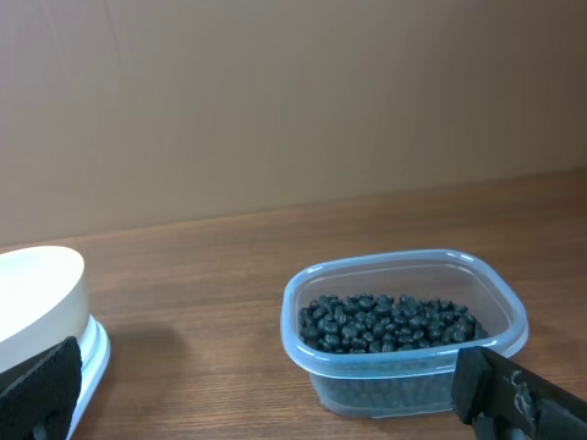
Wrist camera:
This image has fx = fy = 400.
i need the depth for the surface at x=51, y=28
51.5 centimeters

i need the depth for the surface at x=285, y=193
62.9 centimeters

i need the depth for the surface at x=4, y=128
57.2 centimeters

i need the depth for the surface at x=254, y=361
34.7 centimeters

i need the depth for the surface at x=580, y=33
53.4 centimeters

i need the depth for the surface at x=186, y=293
45.5 centimeters

